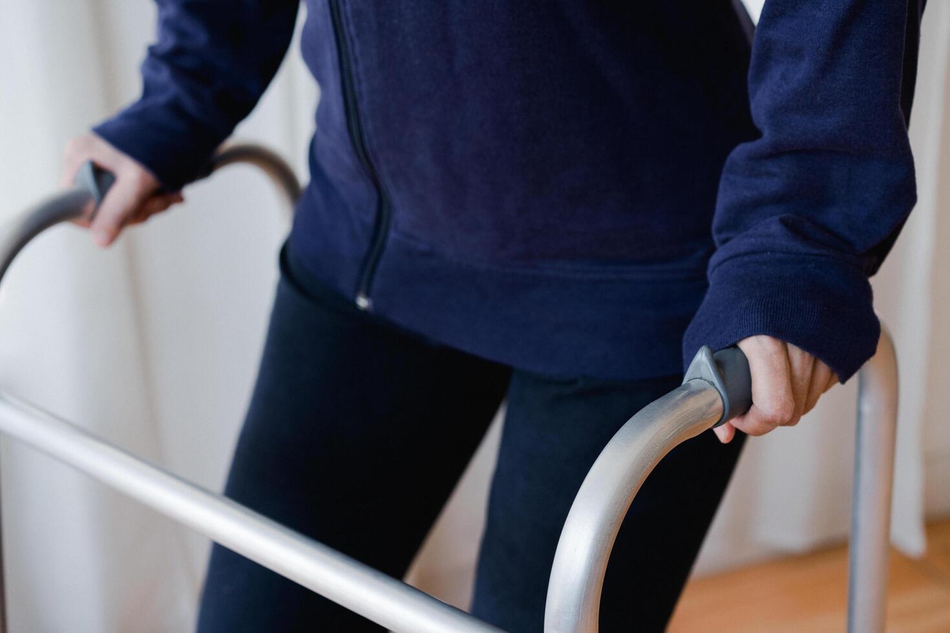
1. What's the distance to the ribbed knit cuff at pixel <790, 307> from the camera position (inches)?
36.6
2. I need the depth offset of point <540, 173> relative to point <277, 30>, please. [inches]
-9.3
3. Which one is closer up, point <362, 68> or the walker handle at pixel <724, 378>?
walker handle at pixel <724, 378>
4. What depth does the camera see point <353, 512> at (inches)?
50.7
